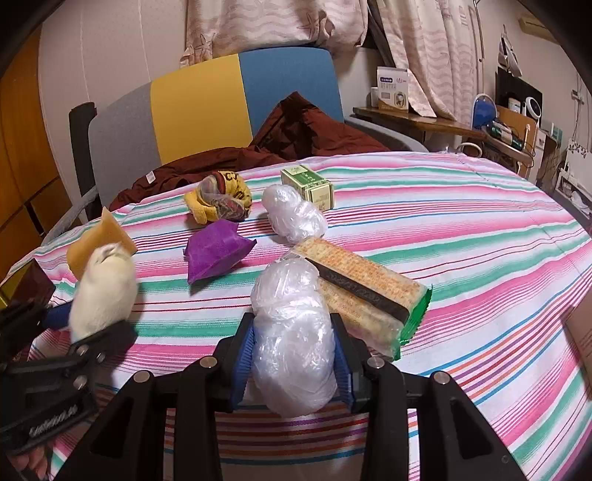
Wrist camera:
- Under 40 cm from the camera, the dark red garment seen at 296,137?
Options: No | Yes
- No
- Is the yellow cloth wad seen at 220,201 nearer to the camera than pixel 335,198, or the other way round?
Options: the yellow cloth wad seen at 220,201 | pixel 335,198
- the yellow cloth wad seen at 220,201
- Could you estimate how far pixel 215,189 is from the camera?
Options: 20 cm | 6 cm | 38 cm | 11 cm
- 20 cm
